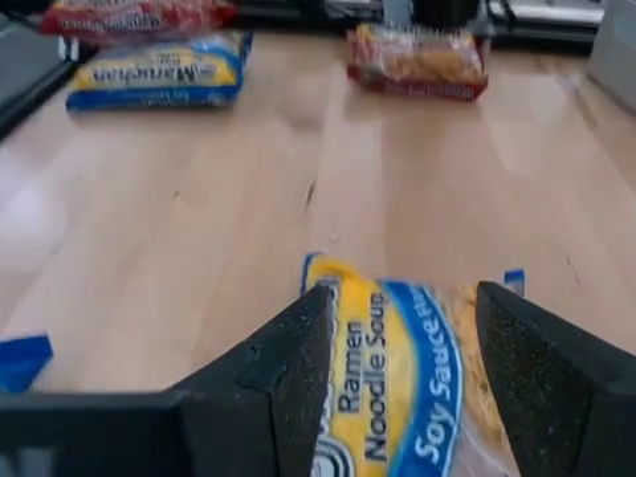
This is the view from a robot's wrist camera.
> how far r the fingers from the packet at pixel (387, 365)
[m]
roughly 0.067 meters
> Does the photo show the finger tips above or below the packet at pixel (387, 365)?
above
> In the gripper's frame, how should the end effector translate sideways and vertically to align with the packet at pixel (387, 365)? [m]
right: 0.001 meters and down: 0.050 meters
